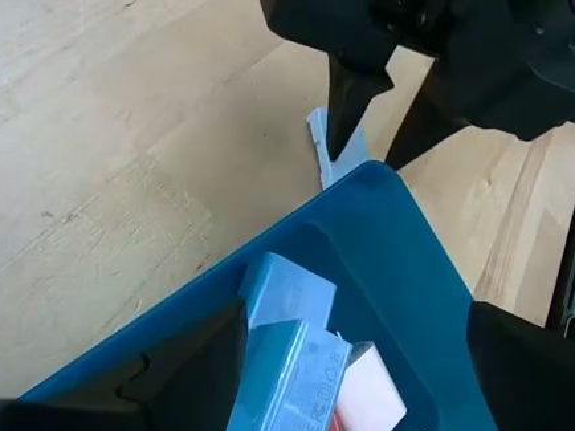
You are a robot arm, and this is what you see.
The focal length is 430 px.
how far do I still have to push forward to be even with the light-blue block at x=285, y=358
In millimeters, please. Reply in plain English.
Along the gripper's pointing direction, the light-blue block at x=285, y=358 lies ahead of the fingertips by 35 mm.
Would the gripper have to move left or right to meet the light-blue block at x=285, y=358? Reply in plain English.
Measured against the claw, the light-blue block at x=285, y=358 lies left.
In the wrist cam view, is the light-blue block at x=285, y=358 up or down from where the gripper points, and by how much in millimeters? Reply in plain English.
In tool coordinates, the vertical delta from the gripper's pointing axis to the light-blue block at x=285, y=358 is 36 mm down.
